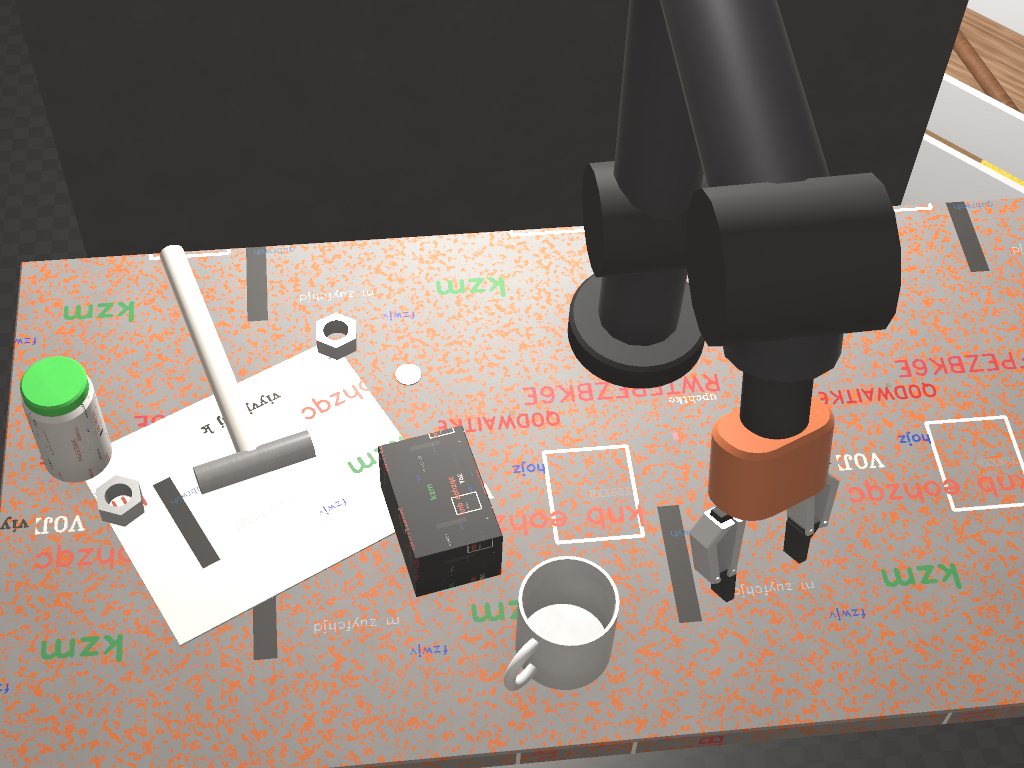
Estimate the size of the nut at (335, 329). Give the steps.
Real span ≈ 4.7 cm
Endpoints: (335, 313), (337, 359)
Span in the image = √((337 - 335)² + (359 - 313)²) = 46 px
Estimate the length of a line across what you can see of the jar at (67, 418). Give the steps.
Real span ≈ 6.0 cm
Endpoints: (32, 430), (99, 408)
Span in the image = √((99 - 32)² + (430 - 408)²) = 71 px
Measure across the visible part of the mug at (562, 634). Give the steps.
Real span ≈ 11.4 cm
Endpoints: (553, 688), (576, 557)
Span in the image = √((576 - 553)² + (688 - 557)²) = 133 px
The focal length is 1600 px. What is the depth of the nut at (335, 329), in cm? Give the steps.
Depth = focal length × real span / span in the image = 1600 × 4.7 / 46 = 163.5 cm
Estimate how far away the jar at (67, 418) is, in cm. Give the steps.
Depth = focal length × real span / span in the image = 1600 × 6.0 / 71 = 135.2 cm
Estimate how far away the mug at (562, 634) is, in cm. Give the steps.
Depth = focal length × real span / span in the image = 1600 × 11.4 / 133 = 137.1 cm
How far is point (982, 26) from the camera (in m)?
2.492
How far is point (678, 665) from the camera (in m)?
1.394
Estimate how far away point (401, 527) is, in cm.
140.6
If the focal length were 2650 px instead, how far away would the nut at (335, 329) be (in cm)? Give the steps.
Depth = focal length × real span / span in the image = 2650 × 4.7 / 46 = 270.8 cm
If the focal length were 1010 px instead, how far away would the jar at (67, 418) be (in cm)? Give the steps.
Depth = focal length × real span / span in the image = 1010 × 6.0 / 71 = 85.4 cm
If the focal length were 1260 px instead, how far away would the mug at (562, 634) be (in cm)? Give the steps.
Depth = focal length × real span / span in the image = 1260 × 11.4 / 133 = 108.0 cm
